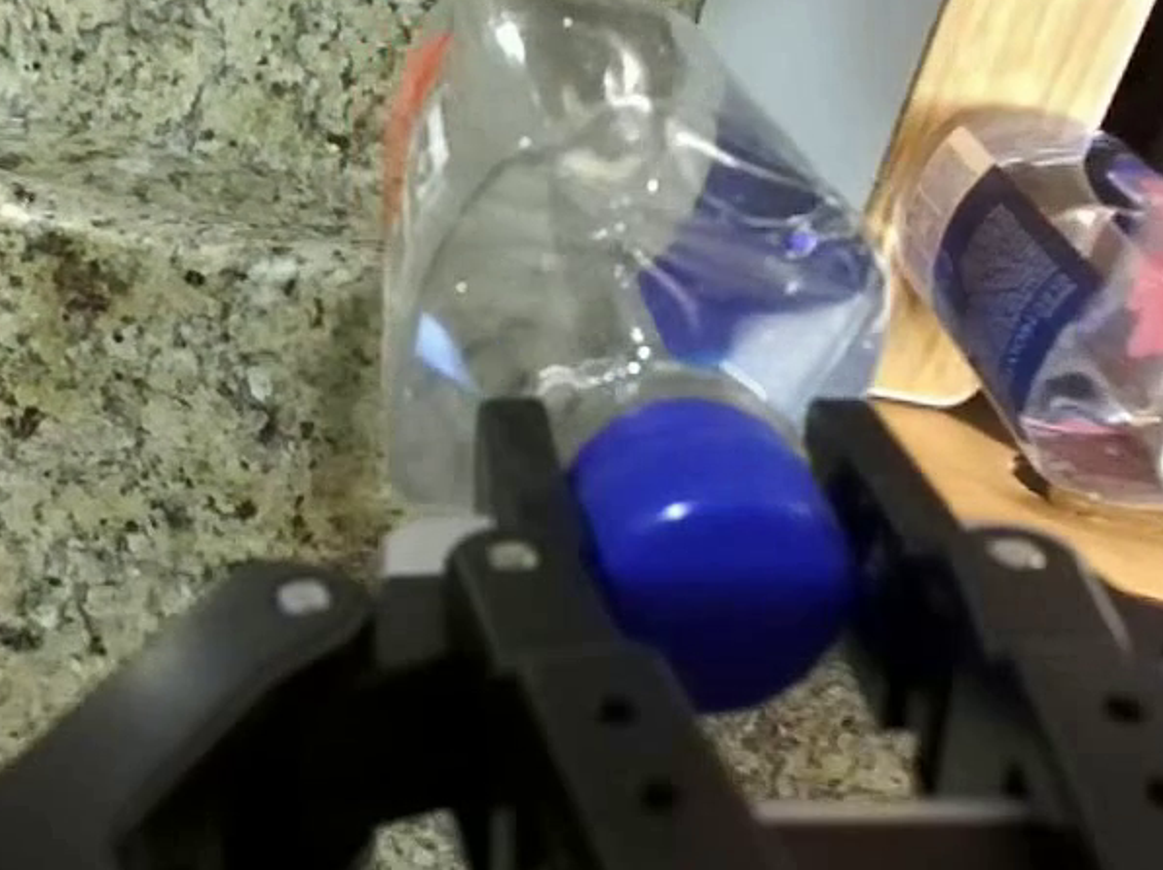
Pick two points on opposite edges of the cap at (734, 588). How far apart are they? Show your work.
Real span ≈ 3.3 cm
Endpoints: (643, 405), (785, 688)
Apparent span = √((785 - 643)² + (688 - 405)²) = 317 px
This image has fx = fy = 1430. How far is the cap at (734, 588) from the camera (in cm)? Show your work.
Depth = focal length · real span / apparent span = 1430 · 3.3 / 317 = 14.9 cm
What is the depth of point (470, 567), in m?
0.126
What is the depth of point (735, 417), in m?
0.156
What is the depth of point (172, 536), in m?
0.565
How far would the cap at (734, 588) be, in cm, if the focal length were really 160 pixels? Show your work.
Depth = focal length · real span / apparent span = 160 · 3.3 / 317 = 1.7 cm
